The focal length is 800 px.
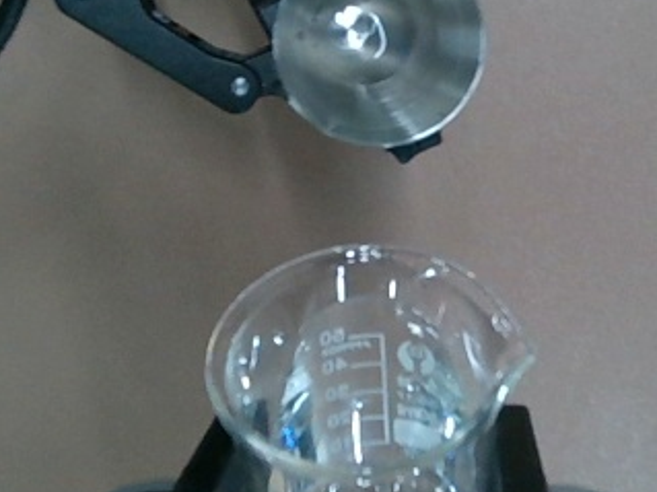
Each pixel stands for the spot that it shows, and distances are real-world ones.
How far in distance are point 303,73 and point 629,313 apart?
0.218 meters

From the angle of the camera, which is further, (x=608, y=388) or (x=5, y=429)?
(x=5, y=429)

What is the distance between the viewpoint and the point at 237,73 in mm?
186

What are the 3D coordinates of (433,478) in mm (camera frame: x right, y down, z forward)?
(18, 39, 138)

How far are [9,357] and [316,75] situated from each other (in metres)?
0.244

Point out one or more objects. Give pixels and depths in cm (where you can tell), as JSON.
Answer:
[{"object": "beaker", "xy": [367, 342]}, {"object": "shiny metal cone cup", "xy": [379, 40], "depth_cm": 16.9}]

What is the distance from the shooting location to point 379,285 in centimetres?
17.4

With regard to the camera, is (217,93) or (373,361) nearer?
(373,361)

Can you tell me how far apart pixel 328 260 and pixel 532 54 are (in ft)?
0.517

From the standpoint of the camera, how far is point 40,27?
12.14 inches

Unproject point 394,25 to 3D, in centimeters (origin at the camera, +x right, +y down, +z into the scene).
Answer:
(1.4, -4.7, 16.7)

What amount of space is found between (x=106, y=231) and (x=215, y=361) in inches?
7.66

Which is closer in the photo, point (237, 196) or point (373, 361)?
point (373, 361)

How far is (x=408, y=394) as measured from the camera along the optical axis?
0.154 meters

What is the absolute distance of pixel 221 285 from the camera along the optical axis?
1.109 ft

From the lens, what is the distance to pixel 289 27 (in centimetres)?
16.1

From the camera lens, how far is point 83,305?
34.7cm

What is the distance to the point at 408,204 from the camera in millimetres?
319
